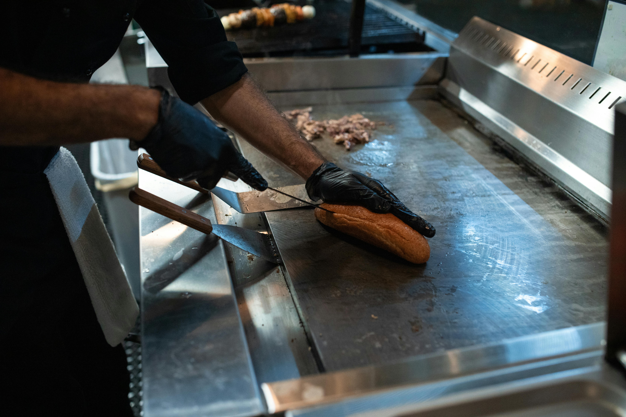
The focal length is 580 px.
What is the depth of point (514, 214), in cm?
114.9
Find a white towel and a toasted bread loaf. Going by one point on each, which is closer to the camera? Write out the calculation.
White towel: at (92, 248), depth ≈ 113.1 cm
Toasted bread loaf: at (376, 230), depth ≈ 100.9 cm
Compare the depths: 100.9 < 113.1
Closer to the camera: toasted bread loaf
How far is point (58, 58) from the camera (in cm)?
95.8
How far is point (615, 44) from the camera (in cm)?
119.5
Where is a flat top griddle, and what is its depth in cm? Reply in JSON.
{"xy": [470, 245], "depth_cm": 105.0}
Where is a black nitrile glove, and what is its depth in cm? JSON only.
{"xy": [194, 147], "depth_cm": 87.9}
